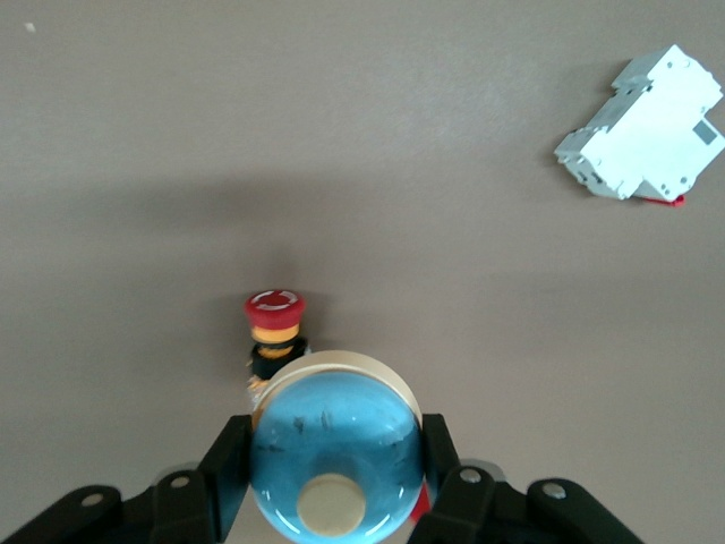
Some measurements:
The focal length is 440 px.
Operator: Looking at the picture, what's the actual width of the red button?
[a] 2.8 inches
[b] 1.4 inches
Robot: b
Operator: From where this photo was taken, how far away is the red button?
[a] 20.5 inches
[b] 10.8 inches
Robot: b
